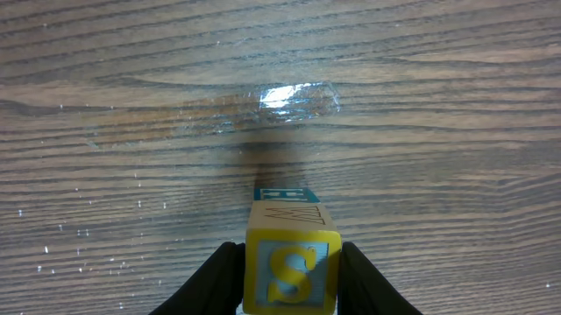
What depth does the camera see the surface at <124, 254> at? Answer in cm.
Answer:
~15 centimeters
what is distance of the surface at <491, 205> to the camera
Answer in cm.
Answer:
~16 centimeters
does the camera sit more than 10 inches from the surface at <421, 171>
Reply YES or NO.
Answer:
NO
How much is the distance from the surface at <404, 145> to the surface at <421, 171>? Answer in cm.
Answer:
~2 centimeters
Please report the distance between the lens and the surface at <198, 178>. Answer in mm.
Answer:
~149 millimeters
